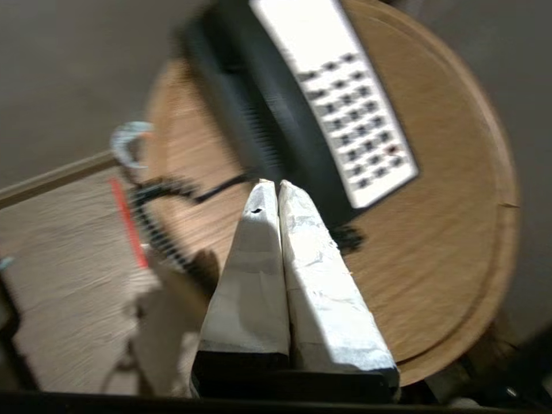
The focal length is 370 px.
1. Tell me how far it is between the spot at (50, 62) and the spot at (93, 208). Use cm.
44.2 centimetres or so.
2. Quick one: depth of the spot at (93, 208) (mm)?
825 millimetres from the camera.
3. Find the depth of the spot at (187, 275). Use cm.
Around 29.3 centimetres.
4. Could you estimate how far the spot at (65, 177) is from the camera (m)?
About 0.809 metres from the camera.
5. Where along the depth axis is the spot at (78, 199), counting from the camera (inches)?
32.0 inches, roughly.
